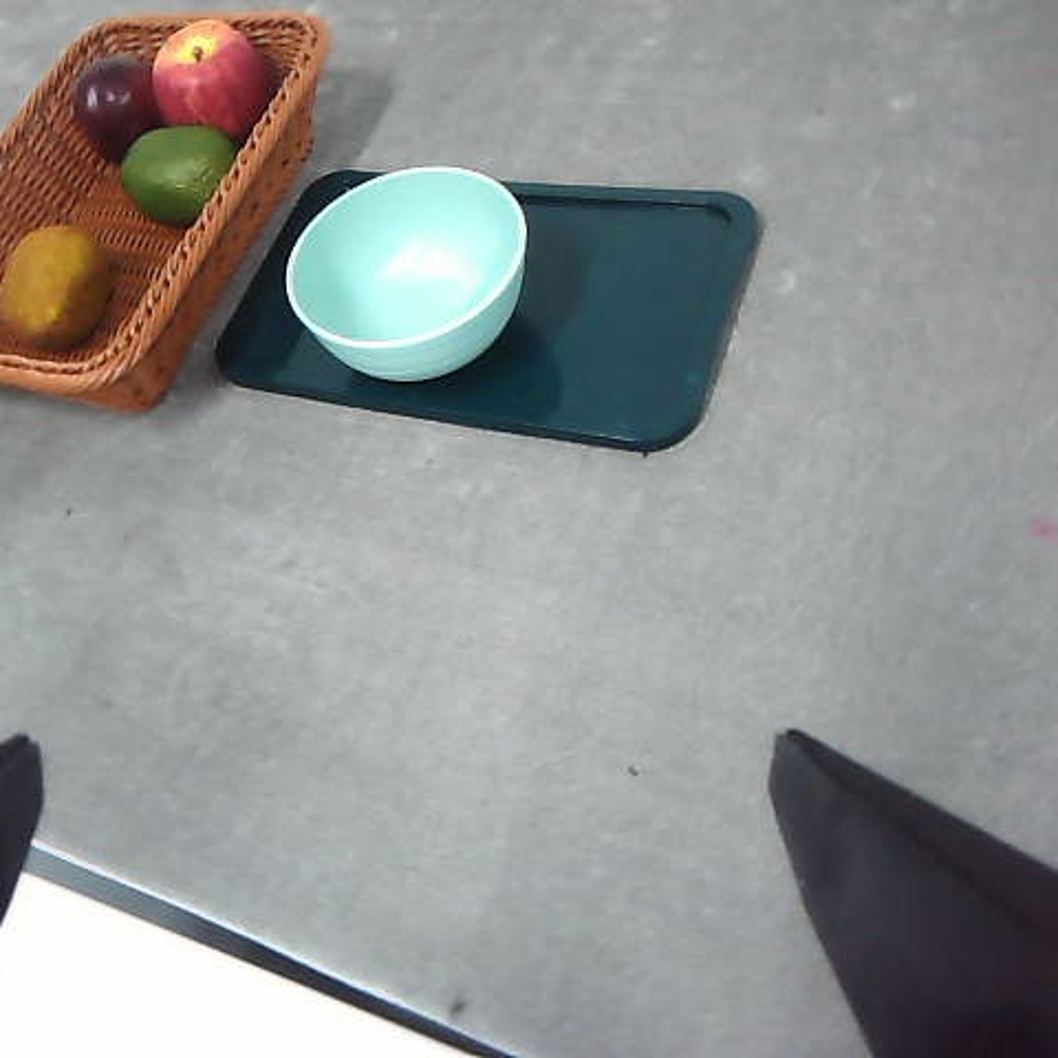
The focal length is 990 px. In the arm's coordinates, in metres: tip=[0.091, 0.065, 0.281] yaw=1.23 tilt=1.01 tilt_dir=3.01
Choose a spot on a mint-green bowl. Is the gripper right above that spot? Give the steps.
Mint-green bowl: pixel (411, 267)
Spot straight below the gripper: (648, 1053)
Error right in the image ≈ -0.072 m
Error up in the image ≈ 0.370 m
Image right, in the arm's axes = (cos(yaw), sin(yaw)) = (cos(1.23), sin(1.23)) = (0.334, 0.942)
Image up, in the arm's axes = (-sin(yaw), cos(yaw)) = (-0.942, 0.334)
Move = error right × image right + error up × image up = -0.072 × (0.334, 0.942) + 0.370 × (-0.942, 0.334) = (-0.373, 0.056) m
Goal = tip + move = (0.091, 0.065) + (-0.373, 0.056) = (-0.282, 0.121) m
Distance to move = √((-0.373)² + 0.056²) = 0.377 m
Lined up (within 0.02 m)? 0.377 ≥ 0.02, so no
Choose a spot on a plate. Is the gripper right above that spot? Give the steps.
Plate: pixel (653, 307)
Spot straight below the gripper: (648, 1053)
Error right in the image ≈ 0.047 m
Error up in the image ≈ 0.328 m
Image right, in the arm's axes = (cos(yaw), sin(yaw)) = (cos(1.23), sin(1.23)) = (0.334, 0.942)
Image up, in the arm's axes = (-sin(yaw), cos(yaw)) = (-0.942, 0.334)
Move = error right × image right + error up × image up = 0.047 × (0.334, 0.942) + 0.328 × (-0.942, 0.334) = (-0.293, 0.154) m
Goal = tip + move = (0.091, 0.065) + (-0.293, 0.154) = (-0.202, 0.219) m
Distance to move = √((-0.293)² + 0.154²) = 0.331 m
Lined up (within 0.02 m)? 0.331 ≥ 0.02, so no
